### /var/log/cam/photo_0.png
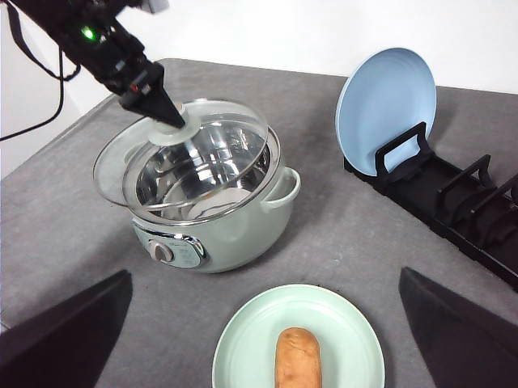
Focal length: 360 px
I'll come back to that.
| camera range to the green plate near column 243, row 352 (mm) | 466 |
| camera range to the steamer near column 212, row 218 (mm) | 461 |
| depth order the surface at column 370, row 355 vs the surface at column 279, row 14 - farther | surface at column 279, row 14 |
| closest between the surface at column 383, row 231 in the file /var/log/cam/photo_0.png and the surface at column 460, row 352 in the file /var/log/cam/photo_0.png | surface at column 460, row 352 in the file /var/log/cam/photo_0.png |
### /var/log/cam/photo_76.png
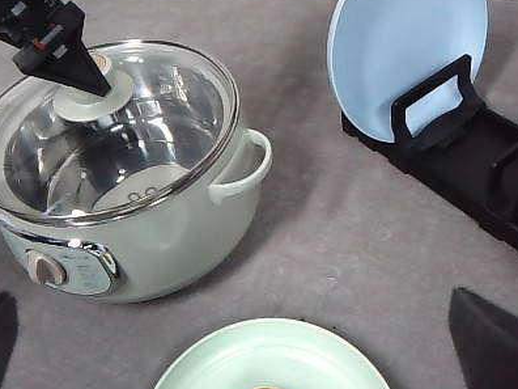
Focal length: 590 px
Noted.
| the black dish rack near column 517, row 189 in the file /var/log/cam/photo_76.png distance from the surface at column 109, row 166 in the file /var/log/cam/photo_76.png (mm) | 403 |
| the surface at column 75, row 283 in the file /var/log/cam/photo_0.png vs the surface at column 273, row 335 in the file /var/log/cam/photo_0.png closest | surface at column 273, row 335 in the file /var/log/cam/photo_0.png |
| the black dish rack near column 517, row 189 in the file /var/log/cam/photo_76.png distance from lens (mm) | 560 |
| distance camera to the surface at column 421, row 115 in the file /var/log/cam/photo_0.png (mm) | 618 |
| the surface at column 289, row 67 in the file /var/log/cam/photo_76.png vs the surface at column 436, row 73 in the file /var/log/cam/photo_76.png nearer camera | surface at column 436, row 73 in the file /var/log/cam/photo_76.png |
